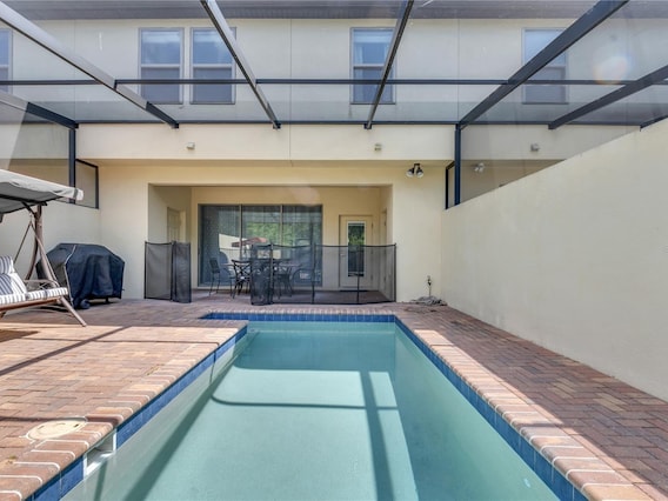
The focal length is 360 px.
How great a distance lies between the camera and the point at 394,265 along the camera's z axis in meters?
7.00

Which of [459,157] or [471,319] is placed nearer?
[471,319]

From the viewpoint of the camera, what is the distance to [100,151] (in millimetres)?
6429

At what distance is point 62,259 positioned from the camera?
5.54m

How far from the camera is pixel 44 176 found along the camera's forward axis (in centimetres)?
610

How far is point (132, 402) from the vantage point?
2.19 m

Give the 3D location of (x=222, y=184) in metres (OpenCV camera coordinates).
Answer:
(-2.26, -1.35, 7.35)

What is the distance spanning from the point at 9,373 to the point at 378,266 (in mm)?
6075

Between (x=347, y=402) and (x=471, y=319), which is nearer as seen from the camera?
(x=347, y=402)

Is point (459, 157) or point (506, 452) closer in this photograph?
point (506, 452)

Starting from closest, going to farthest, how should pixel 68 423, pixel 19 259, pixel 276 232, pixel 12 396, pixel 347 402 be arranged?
pixel 68 423 → pixel 12 396 → pixel 347 402 → pixel 19 259 → pixel 276 232

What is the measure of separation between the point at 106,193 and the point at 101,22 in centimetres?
302

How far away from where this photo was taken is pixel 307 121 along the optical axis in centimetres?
635

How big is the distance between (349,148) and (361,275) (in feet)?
9.16

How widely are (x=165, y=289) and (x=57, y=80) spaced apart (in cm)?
381

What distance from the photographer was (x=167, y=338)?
12.5 ft

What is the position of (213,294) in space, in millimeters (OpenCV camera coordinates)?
(-2700, 985, 8105)

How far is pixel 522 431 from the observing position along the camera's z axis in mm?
1973

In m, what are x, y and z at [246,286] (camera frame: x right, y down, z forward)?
(-2.12, 0.86, 8.75)

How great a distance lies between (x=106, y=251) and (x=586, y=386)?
22.7 feet

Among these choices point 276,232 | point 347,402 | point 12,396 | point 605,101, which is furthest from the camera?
point 276,232

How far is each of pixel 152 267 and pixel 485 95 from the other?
6.83 m

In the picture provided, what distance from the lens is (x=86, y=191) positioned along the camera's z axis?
6820 mm
